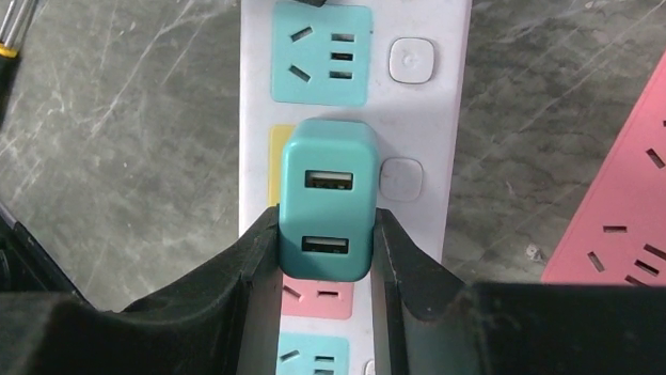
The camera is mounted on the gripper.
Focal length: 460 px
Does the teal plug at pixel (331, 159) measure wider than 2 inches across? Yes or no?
no
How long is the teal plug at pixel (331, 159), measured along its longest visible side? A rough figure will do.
about 2 inches
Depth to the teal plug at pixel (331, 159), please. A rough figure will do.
about 5 inches
